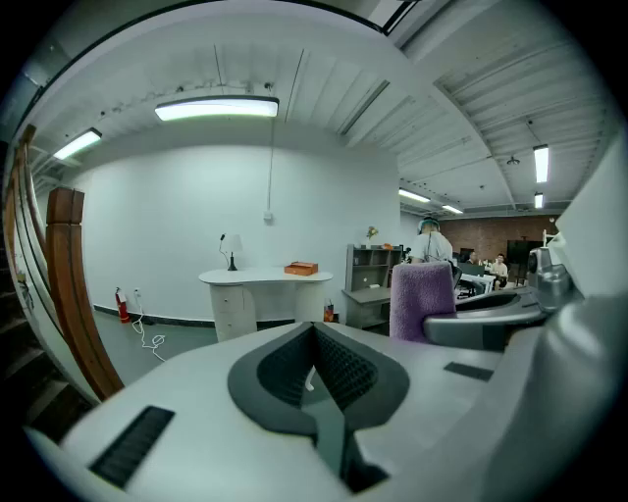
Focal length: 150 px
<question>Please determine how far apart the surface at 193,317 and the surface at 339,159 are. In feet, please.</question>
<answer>8.8 feet</answer>
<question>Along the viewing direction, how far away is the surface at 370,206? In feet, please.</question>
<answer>Roughly 6.2 feet from the viewpoint.</answer>
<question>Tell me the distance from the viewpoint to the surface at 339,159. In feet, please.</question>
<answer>5.7 feet, roughly.</answer>
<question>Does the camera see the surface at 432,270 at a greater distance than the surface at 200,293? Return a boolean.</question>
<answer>false</answer>
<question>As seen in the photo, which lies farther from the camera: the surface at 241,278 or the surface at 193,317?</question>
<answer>I think the surface at 193,317.</answer>
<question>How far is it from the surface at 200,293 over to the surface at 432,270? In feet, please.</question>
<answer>They're about 6.4 feet apart.</answer>
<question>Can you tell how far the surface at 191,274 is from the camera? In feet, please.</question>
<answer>4.5 feet from the camera.</answer>
